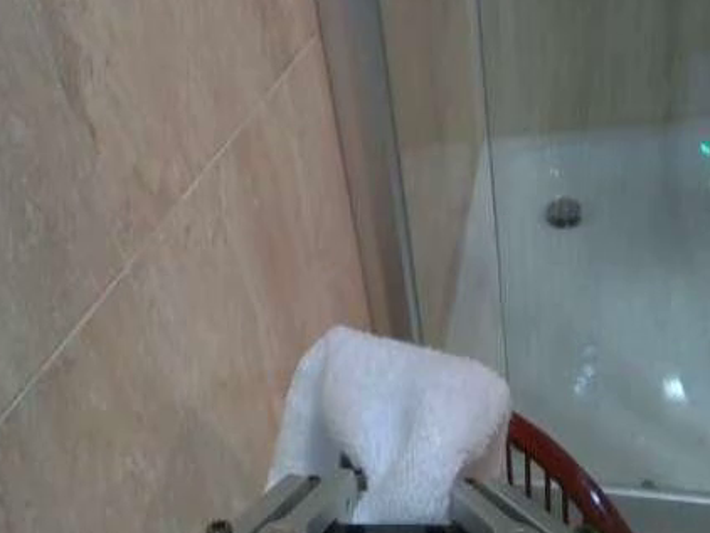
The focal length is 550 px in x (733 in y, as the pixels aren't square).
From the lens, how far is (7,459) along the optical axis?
0.19m

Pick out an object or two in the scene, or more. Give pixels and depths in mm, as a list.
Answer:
- white towel [391, 417]: 167 mm

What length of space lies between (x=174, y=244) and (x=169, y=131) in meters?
0.04

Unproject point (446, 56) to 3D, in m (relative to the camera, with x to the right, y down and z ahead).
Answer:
(0.074, -0.128, 0.448)

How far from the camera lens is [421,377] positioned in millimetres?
172

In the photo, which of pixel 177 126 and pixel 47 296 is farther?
pixel 177 126

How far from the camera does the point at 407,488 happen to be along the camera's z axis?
0.505 feet

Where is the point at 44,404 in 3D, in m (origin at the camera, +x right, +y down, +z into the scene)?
(-0.115, 0.038, 0.202)

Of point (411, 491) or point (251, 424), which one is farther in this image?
point (251, 424)

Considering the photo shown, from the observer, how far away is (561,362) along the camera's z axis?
547 mm

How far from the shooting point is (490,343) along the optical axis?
0.56m

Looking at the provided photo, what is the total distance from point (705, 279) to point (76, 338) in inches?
18.94

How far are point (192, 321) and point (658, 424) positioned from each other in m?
0.47

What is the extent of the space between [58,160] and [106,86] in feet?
0.11

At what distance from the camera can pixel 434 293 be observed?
0.54 meters

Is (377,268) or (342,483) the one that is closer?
(342,483)

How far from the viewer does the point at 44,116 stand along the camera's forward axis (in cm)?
20.1

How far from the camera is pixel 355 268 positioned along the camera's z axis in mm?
489
